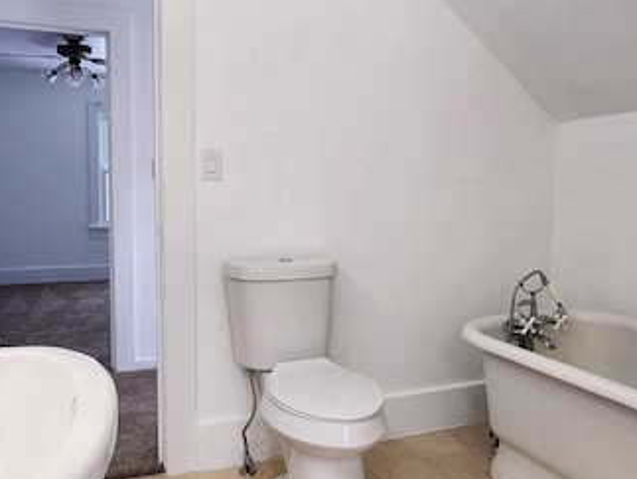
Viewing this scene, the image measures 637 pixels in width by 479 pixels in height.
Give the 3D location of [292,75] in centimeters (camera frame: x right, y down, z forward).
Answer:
(-10, -60, 192)

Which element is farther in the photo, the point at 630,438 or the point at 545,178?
the point at 545,178

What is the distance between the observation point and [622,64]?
194cm

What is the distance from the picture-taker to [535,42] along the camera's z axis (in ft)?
6.77

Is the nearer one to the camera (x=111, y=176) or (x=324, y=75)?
(x=324, y=75)

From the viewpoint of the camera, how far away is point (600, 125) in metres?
2.24

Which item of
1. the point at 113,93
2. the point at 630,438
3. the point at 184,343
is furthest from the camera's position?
the point at 113,93

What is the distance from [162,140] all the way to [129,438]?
1.21 m

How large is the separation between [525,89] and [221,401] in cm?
179

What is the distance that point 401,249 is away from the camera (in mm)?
2182

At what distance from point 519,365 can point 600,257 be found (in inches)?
33.5

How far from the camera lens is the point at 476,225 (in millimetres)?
2311

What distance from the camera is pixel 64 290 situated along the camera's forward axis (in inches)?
202

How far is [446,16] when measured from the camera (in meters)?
2.14

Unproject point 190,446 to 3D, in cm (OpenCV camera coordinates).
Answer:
(-47, 74, 191)

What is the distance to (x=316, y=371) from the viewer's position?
5.58 feet

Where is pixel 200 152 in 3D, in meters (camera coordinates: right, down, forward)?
(-0.42, -0.30, 1.81)

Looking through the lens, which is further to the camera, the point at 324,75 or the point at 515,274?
the point at 515,274

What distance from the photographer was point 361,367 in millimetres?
2161

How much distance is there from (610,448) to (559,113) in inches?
56.4

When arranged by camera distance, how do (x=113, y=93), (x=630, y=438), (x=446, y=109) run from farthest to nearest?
(x=113, y=93) → (x=446, y=109) → (x=630, y=438)

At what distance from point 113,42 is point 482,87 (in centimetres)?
186

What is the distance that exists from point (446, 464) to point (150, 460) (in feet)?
3.59
